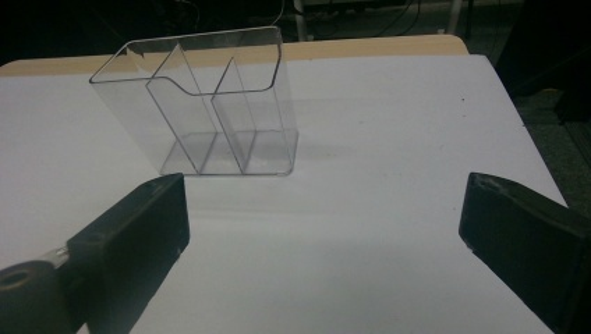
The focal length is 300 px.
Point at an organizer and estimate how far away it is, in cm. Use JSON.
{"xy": [222, 102], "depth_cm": 20.7}
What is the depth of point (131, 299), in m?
0.066
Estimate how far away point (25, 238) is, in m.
0.251
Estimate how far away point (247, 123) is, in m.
0.222
